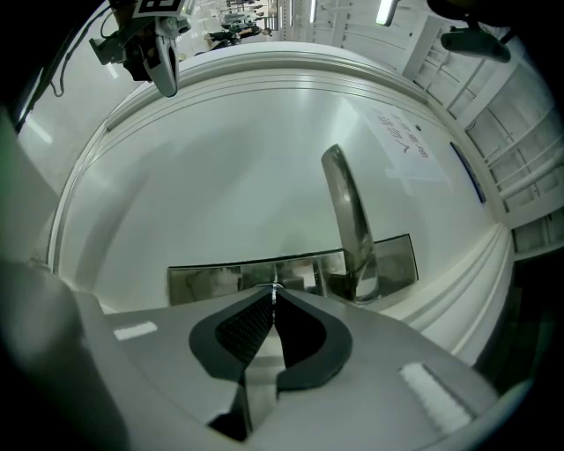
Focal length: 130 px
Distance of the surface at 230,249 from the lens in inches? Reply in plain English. In this image, the depth of the surface at 230,249 is roughly 5.8 inches.
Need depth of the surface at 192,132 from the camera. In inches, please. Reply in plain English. The camera depth at the surface at 192,132 is 8.5 inches.
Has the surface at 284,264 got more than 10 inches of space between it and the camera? nope
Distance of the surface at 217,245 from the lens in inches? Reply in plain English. The distance between the camera and the surface at 217,245 comes out to 5.8 inches.
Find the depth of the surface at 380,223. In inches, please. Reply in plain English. In this image, the depth of the surface at 380,223 is roughly 6.2 inches.
